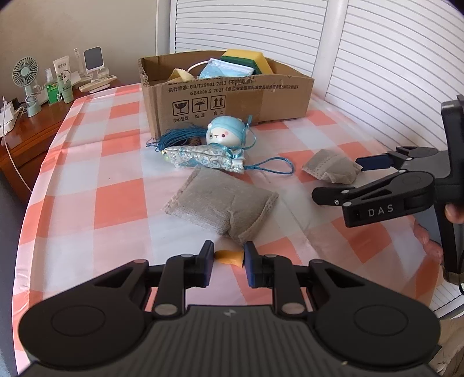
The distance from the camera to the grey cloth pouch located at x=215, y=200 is 19 cm.
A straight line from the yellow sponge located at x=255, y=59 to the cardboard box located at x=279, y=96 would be 10 cm long.
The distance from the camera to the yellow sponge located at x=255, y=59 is 31 cm.
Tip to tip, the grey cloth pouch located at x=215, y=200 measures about 8 cm.
